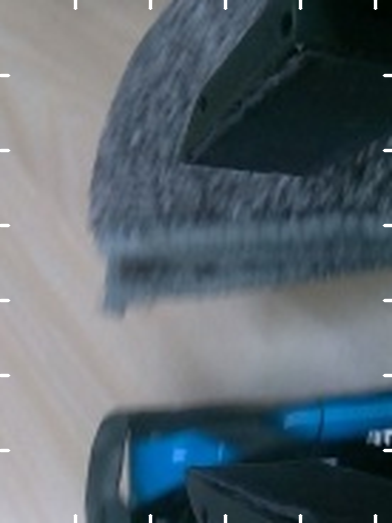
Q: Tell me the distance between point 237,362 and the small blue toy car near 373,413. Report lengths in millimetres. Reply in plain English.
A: ~56 mm
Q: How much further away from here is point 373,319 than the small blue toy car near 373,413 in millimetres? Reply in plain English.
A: That's about 29 mm.
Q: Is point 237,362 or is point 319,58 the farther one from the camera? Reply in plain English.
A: Point 237,362 is the more distant one.
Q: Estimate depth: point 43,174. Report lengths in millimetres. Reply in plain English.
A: It's about 240 mm away.
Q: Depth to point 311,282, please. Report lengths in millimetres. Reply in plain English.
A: Somewhere near 169 mm.
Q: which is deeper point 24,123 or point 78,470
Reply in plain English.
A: Farther: point 24,123
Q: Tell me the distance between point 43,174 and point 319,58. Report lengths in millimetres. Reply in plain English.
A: Best guess: 184 mm.
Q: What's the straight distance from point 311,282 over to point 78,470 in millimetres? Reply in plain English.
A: Roughly 103 mm in a straight line.
